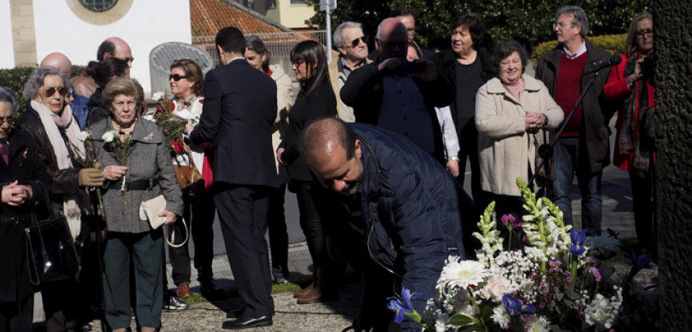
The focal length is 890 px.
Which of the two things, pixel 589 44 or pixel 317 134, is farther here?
pixel 589 44

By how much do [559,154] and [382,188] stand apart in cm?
364

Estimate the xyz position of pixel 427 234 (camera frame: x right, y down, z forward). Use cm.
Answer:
(34, 29, 373)

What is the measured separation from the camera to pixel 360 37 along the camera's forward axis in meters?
7.32

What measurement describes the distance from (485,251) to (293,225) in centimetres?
752

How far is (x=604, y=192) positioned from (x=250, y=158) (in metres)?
6.59

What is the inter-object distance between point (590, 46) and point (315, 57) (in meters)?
2.33

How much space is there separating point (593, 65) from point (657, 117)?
491 centimetres

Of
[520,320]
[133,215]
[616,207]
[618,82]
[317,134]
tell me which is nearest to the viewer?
[520,320]

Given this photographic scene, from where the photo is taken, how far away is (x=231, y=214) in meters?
6.19

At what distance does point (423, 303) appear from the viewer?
11.1 ft

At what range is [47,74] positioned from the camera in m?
5.90

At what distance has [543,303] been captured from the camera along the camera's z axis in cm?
278

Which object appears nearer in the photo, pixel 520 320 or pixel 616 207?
pixel 520 320

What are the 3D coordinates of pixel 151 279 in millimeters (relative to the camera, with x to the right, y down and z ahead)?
(-1288, 749, 5859)

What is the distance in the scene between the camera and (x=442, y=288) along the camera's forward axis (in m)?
2.89

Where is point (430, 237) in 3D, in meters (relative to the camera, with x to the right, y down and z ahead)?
(0.36, 0.30, 3.73)

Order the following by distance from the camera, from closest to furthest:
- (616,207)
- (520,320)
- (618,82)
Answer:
(520,320)
(618,82)
(616,207)

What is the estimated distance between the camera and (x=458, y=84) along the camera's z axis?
728cm

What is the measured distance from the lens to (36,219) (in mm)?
5344

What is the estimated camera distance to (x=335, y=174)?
12.1 ft

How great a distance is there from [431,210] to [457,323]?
3.74 feet
